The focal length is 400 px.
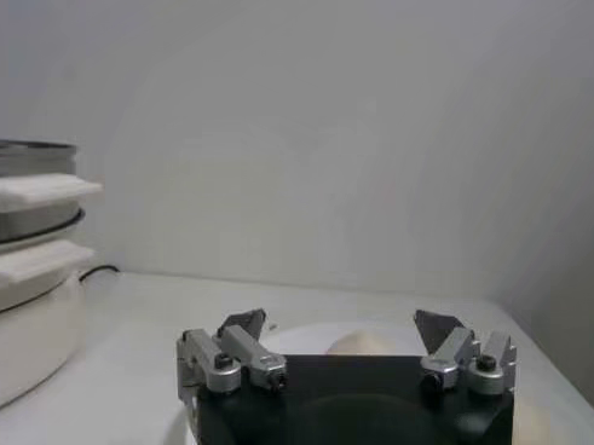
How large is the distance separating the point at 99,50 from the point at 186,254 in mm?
347

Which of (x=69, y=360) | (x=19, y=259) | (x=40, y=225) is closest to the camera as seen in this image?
(x=19, y=259)

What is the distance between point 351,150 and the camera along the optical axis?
59.7cm

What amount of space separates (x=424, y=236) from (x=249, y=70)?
36.6 cm

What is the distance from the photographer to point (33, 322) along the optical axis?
0.365 m

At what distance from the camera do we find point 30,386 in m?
0.376

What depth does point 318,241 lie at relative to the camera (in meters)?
0.637

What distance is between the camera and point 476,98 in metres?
0.549

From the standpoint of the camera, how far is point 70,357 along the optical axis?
0.444 m

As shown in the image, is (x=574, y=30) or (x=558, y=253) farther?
(x=558, y=253)

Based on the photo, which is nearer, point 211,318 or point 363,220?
point 211,318

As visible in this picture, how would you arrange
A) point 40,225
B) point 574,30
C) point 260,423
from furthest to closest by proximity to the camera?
point 574,30 → point 40,225 → point 260,423

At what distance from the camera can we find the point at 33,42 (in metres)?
0.649

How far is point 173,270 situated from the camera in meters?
0.691

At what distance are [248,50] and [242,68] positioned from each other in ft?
0.090

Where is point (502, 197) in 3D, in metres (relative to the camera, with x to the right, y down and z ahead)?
(0.308, -0.037, 0.572)

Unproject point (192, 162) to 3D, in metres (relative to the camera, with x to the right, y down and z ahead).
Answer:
(-0.165, -0.096, 0.646)

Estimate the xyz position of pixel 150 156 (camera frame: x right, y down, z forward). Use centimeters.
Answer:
(-23.5, -10.6, 65.6)

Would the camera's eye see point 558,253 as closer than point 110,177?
Yes

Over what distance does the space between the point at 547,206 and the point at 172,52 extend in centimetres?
61.0

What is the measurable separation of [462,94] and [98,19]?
0.559 m

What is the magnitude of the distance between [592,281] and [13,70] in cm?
97.2

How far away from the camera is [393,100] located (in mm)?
571
